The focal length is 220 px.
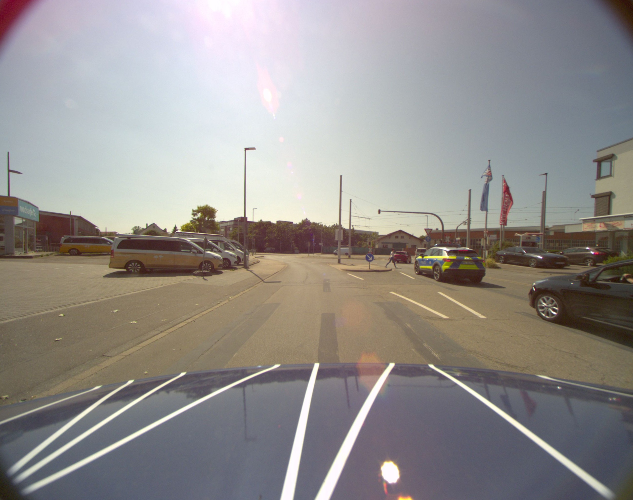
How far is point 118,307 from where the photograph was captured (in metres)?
6.00

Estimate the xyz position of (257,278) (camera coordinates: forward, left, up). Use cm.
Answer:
(1254, 342, -146)

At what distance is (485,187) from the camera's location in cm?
1617

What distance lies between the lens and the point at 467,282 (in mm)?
10896

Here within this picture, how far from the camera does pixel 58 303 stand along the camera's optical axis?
6.03 meters

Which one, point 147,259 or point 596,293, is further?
point 147,259

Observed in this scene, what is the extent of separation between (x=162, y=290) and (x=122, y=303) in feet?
6.37

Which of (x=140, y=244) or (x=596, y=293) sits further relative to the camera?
(x=140, y=244)

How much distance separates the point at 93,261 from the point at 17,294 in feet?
43.8

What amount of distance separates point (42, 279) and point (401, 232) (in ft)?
228

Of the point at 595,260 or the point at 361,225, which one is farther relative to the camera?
the point at 361,225

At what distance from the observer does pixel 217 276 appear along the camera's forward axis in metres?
12.5

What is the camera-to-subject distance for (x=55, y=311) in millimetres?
5370

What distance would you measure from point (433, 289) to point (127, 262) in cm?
1403

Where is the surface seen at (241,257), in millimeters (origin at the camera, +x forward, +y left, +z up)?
(18576, 6330, -424)

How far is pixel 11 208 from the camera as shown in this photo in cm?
1666

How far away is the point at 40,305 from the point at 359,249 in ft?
193

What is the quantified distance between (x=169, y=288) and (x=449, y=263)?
1140 centimetres

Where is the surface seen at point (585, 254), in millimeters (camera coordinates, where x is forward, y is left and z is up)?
(16856, -20263, -172)

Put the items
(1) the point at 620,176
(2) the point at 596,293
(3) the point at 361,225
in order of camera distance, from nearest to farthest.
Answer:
(2) the point at 596,293 → (1) the point at 620,176 → (3) the point at 361,225

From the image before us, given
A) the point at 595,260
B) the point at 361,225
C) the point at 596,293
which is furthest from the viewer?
the point at 361,225

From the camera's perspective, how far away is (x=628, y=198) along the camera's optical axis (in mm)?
19270

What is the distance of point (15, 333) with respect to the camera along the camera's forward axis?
4.12 metres
